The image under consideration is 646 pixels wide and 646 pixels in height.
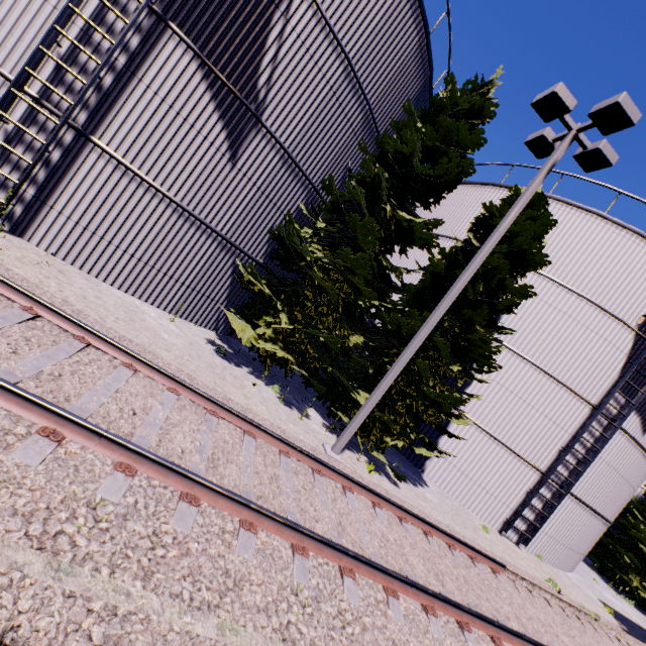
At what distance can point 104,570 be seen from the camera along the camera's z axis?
8.56 ft

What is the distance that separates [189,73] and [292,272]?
6398mm

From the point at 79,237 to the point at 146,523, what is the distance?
7.47m

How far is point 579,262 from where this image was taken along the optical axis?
1230cm

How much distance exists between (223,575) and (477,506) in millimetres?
12069

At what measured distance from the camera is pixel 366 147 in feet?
34.5

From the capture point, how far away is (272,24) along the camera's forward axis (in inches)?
315

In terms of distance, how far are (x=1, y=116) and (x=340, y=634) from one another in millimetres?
10658

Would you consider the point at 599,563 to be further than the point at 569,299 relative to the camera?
Yes

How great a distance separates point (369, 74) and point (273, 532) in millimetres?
11984

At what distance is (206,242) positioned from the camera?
9297mm

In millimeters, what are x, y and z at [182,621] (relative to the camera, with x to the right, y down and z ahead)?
(-1177, 2493, 2699)

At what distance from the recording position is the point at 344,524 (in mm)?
5340

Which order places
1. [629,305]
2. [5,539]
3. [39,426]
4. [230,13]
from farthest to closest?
[629,305] → [230,13] → [39,426] → [5,539]

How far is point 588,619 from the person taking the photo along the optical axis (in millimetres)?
9102

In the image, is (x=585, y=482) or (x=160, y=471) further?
(x=585, y=482)

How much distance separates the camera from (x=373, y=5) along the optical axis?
901 cm

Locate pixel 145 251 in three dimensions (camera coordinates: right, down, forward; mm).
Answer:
(-4692, -1885, 8555)

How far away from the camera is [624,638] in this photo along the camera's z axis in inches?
380

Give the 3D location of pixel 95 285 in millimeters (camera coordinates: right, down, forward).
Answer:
(-5530, -920, 7848)

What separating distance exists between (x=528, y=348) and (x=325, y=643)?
1213 centimetres

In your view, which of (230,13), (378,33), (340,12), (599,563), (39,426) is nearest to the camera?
(39,426)

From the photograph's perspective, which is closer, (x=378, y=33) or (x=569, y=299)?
(x=378, y=33)
